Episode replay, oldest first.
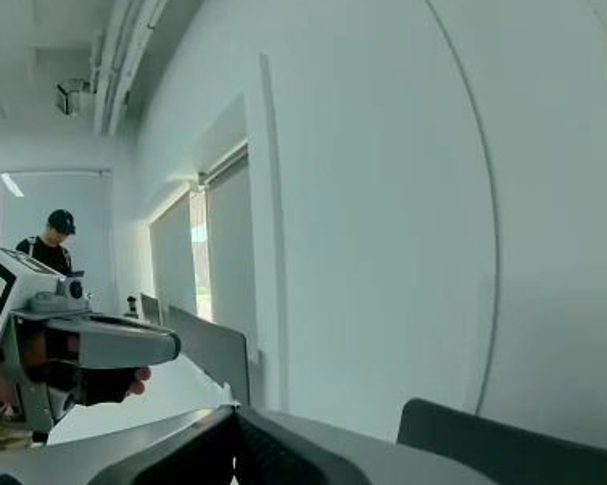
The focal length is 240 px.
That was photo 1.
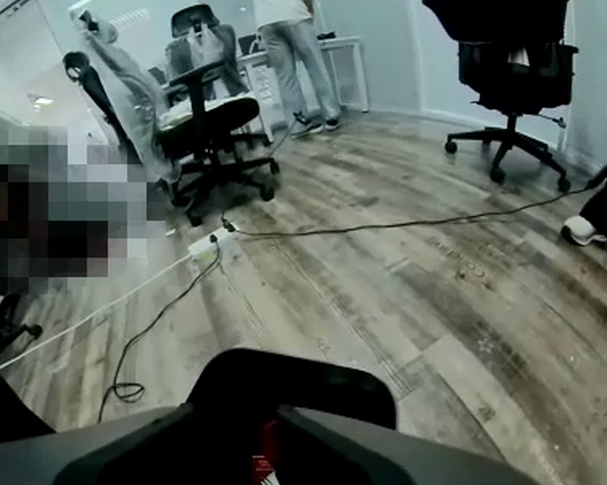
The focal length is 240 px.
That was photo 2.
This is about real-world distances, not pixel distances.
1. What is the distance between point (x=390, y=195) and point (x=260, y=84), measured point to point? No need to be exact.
182 cm.
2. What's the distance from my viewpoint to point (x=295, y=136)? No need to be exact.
213 cm.
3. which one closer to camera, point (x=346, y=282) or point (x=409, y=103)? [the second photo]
Point (x=346, y=282).
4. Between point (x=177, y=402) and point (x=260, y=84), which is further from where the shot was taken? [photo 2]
Point (x=260, y=84).
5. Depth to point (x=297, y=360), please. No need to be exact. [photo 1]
60 cm.
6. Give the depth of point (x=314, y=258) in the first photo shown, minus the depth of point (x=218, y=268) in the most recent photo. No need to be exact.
-24 cm.
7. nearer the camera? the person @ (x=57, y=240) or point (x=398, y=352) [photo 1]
Point (x=398, y=352).
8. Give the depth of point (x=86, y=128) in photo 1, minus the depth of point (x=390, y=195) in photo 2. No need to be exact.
86 cm.
